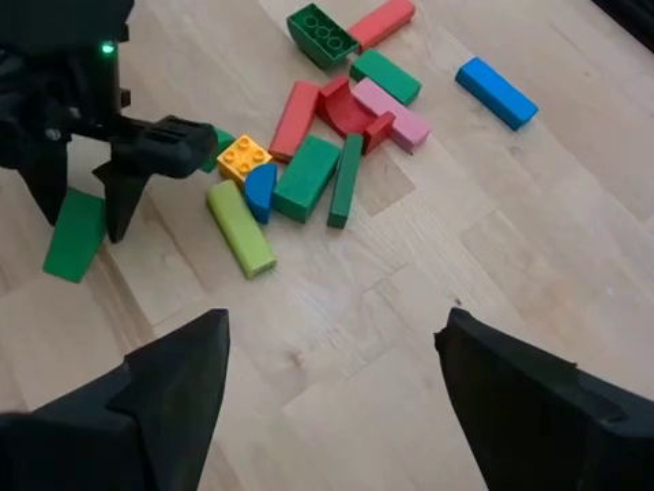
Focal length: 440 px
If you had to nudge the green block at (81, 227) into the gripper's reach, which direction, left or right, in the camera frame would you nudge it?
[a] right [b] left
a
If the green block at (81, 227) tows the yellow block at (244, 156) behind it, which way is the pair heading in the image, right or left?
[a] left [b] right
a
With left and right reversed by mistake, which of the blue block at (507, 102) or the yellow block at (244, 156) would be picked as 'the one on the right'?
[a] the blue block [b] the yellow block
b
